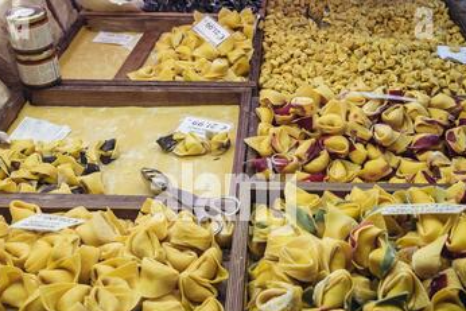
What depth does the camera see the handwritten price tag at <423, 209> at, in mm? 973
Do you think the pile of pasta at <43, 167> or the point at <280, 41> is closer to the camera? pile of pasta at <43, 167>
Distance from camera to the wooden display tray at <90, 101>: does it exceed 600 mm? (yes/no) yes
